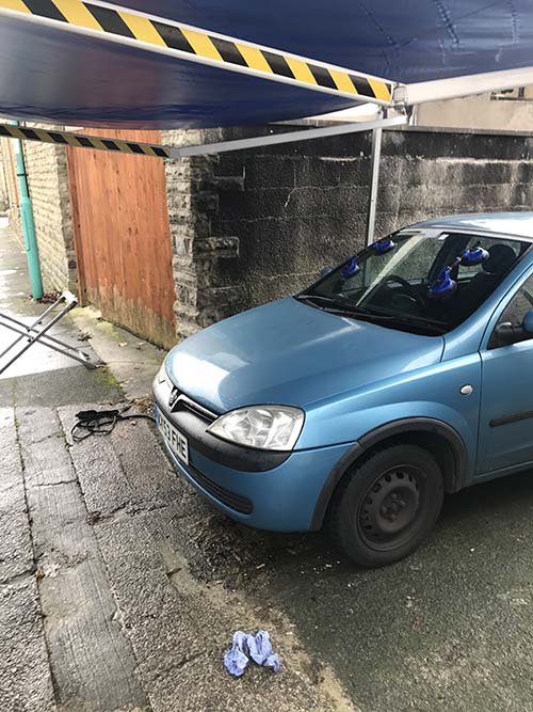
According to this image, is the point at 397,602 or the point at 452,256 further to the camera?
the point at 452,256

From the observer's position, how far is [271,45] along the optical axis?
2.84 metres

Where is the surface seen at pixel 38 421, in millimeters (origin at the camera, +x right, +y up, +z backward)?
(-1862, -532, -4621)

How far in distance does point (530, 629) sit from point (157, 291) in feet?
15.4

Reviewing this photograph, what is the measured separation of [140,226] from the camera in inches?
243

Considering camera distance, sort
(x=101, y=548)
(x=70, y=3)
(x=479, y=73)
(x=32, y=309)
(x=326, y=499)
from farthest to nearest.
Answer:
1. (x=32, y=309)
2. (x=479, y=73)
3. (x=101, y=548)
4. (x=326, y=499)
5. (x=70, y=3)

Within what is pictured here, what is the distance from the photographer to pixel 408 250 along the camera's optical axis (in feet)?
12.2

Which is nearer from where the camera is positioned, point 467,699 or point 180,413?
point 467,699

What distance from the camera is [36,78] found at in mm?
3098

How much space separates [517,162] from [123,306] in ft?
17.0

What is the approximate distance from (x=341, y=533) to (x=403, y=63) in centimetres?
270

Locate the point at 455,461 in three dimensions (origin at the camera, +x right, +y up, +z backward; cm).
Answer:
(95, -53, -285)

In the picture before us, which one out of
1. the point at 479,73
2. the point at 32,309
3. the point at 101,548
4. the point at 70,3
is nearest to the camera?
the point at 70,3

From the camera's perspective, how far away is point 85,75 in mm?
3020

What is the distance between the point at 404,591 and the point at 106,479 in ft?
6.67

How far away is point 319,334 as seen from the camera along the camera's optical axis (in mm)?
3045

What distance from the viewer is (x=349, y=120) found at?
594 cm

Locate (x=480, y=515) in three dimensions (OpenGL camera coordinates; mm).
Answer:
(1249, -928, -3301)

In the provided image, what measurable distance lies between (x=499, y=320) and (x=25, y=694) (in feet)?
8.76

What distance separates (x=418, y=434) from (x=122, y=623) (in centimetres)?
163

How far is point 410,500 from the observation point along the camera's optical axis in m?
2.81

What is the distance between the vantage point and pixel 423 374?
2654 millimetres
